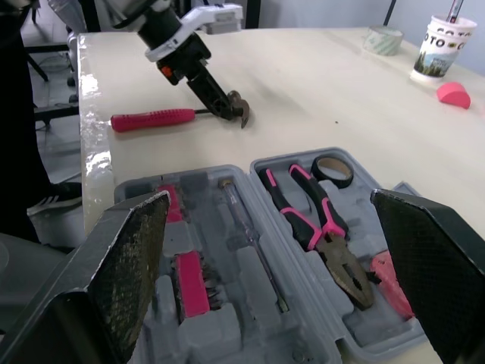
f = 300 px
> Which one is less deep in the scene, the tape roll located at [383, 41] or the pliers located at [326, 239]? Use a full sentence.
Of the tape roll located at [383, 41] and the pliers located at [326, 239], the camera is closer to the pliers.
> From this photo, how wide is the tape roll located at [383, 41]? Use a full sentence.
The width across the tape roll located at [383, 41] works out to 3 inches.
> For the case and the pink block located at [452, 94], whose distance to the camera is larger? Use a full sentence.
Of the case and the pink block located at [452, 94], the more distant from the viewpoint is the pink block.
